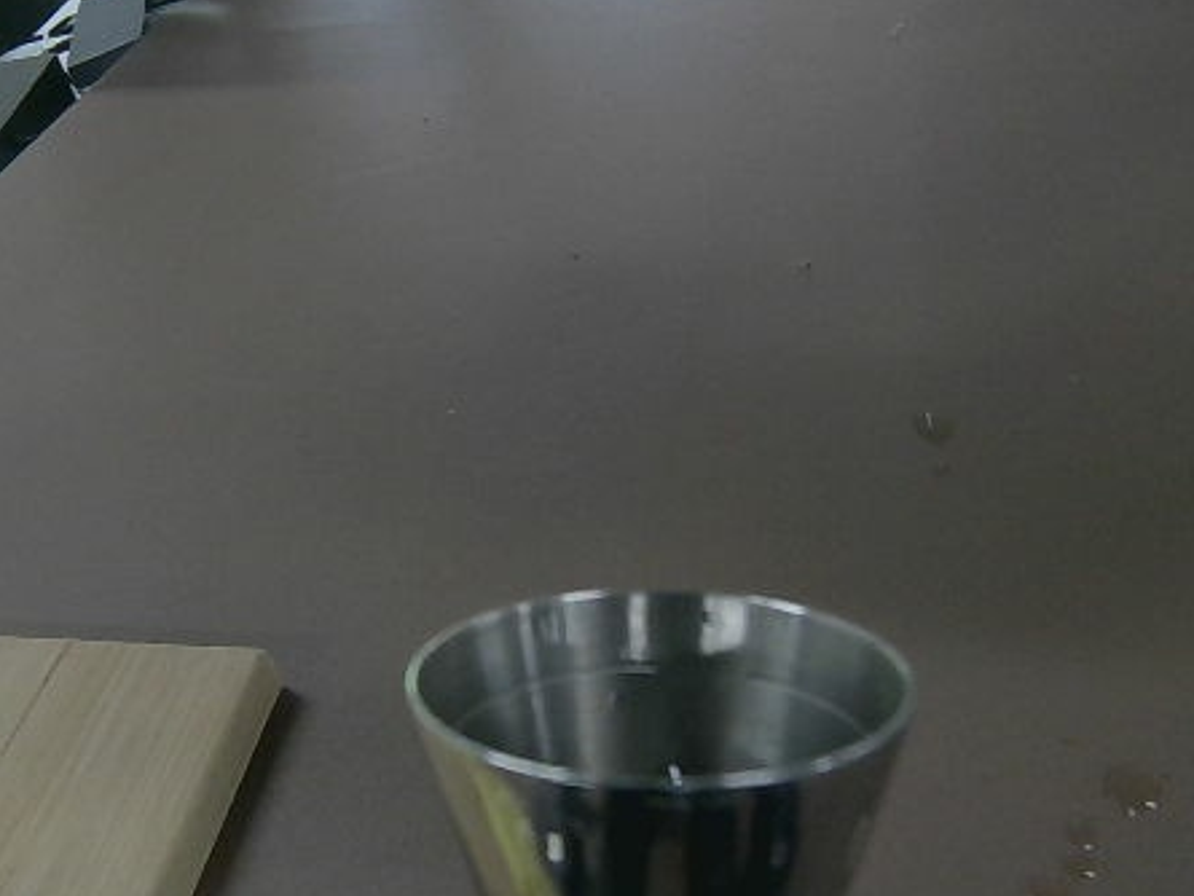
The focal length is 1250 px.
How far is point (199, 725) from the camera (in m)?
0.336
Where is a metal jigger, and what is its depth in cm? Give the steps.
Pixel: (626, 862)
Edge pixels: (462, 835), (865, 835)
Apparent size = 865 - 462 = 403 px
Physical size ≈ 3.8 cm
Depth = focal length * physical size / apparent size = 1250 * 3.8 / 403 = 11.8 cm
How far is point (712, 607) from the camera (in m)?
0.147
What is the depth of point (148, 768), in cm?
32.8
